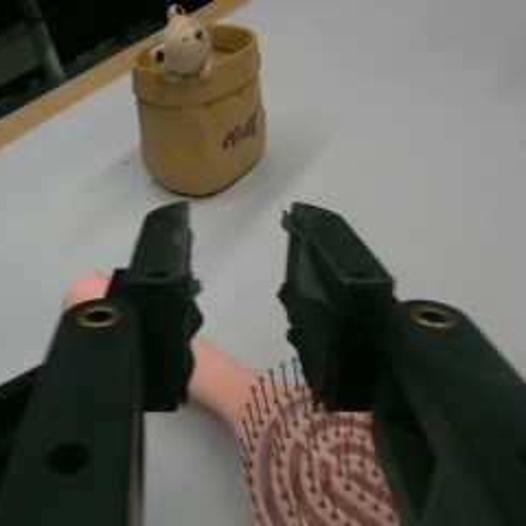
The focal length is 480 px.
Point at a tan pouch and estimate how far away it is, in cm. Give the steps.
Position in the image: (200, 115)
Opposite edges: (139, 118), (261, 103)
Apparent span = sqrt((261 - 139)^2 + (118 - 103)^2) = 123 px
True span: about 7.4 cm
Distance = focal length * true span / apparent span = 480 * 7.4 / 123 = 28.9 cm
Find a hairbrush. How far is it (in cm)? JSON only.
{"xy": [312, 474], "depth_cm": 15.3}
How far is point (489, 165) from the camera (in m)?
0.28
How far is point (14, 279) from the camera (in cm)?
27.1
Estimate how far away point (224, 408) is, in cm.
17.4
